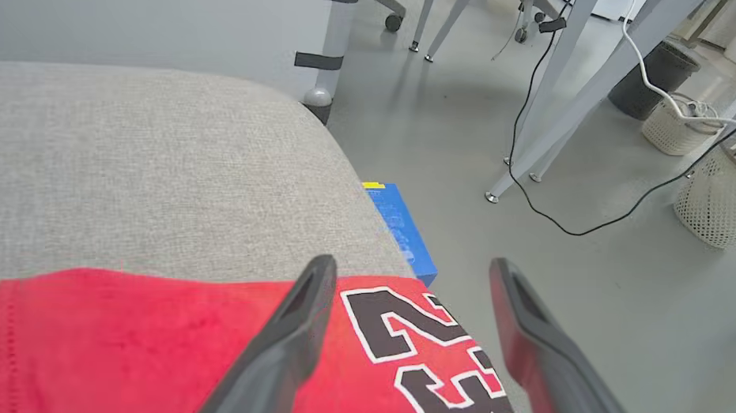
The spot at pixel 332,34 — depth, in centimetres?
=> 56.8
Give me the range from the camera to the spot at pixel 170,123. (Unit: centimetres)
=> 30.7
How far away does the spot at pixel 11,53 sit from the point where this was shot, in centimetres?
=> 44.0
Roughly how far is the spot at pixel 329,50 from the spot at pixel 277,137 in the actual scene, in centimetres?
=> 28.7
